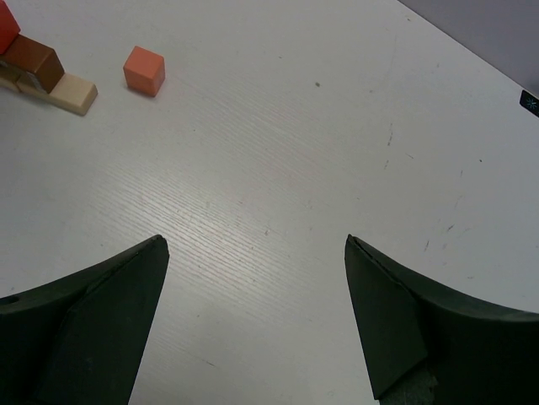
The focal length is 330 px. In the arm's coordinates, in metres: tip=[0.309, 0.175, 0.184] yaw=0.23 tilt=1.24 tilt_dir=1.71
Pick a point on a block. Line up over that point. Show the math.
Block: at (29, 56)
Where the gripper would land: (217, 285)
Gap right in the image: about -0.174 m
Gap up in the image: about 0.176 m
Image right, in the arm's axes = (cos(yaw), sin(yaw)) = (cos(0.23), sin(0.23)) = (0.974, 0.228)
Image up, in the arm's axes = (-sin(yaw), cos(yaw)) = (-0.228, 0.974)
Move = gap right * image right + gap up * image up = -0.174 * (0.974, 0.228) + 0.176 * (-0.228, 0.974) = (-0.210, 0.132) m
New position = tip + move = (0.309, 0.175) + (-0.210, 0.132) = (0.099, 0.307) m
Distance to move = sqrt((-0.210)^2 + 0.132^2) = 0.248 m
Lined up to begin with (within 0.02 m)? 0.248 >= 0.02, so no
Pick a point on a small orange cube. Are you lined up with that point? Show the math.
Small orange cube: at (145, 65)
Where the gripper would land: (217, 285)
Gap right in the image: about -0.086 m
Gap up in the image: about 0.201 m
Image right, in the arm's axes = (cos(yaw), sin(yaw)) = (cos(0.23), sin(0.23)) = (0.974, 0.228)
Image up, in the arm's axes = (-sin(yaw), cos(yaw)) = (-0.228, 0.974)
Move = gap right * image right + gap up * image up = -0.086 * (0.974, 0.228) + 0.201 * (-0.228, 0.974) = (-0.130, 0.176) m
New position = tip + move = (0.309, 0.175) + (-0.130, 0.176) = (0.179, 0.351) m
Distance to move = sqrt((-0.130)^2 + 0.176^2) = 0.219 m
Lined up (within 0.02 m)? 0.219 >= 0.02, so no
